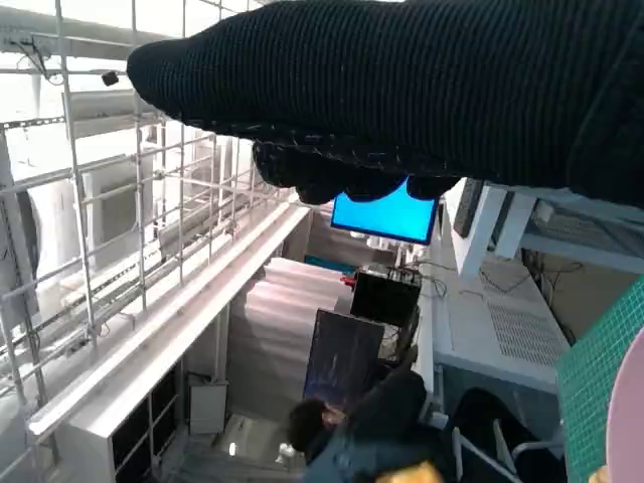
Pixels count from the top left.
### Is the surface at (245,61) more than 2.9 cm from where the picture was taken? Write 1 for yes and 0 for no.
1

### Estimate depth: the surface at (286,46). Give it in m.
Around 0.063 m

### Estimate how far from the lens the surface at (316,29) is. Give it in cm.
Around 6.2 cm

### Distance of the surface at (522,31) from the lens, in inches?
Around 2.1 in

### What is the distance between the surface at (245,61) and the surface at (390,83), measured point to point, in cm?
Around 2.4 cm

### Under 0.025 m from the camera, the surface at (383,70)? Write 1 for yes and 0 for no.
0

